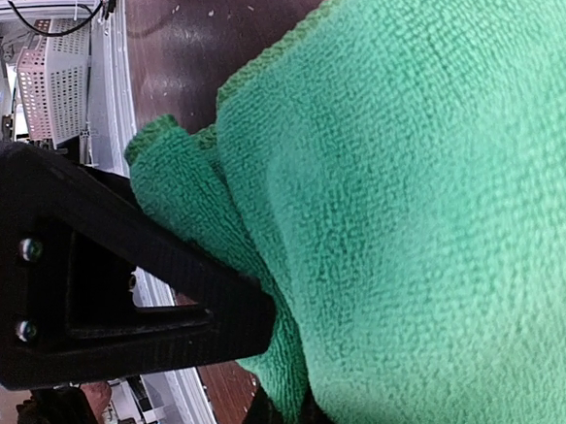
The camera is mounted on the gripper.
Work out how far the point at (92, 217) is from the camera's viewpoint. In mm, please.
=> ~67 mm.
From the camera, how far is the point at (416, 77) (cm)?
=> ~5.5 cm.
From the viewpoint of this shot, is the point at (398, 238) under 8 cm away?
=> Yes.
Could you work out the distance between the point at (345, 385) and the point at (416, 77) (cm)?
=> ~7.0 cm.
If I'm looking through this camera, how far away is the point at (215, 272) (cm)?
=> ~7.6 cm.
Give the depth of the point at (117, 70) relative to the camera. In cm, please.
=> ~30.6 cm.
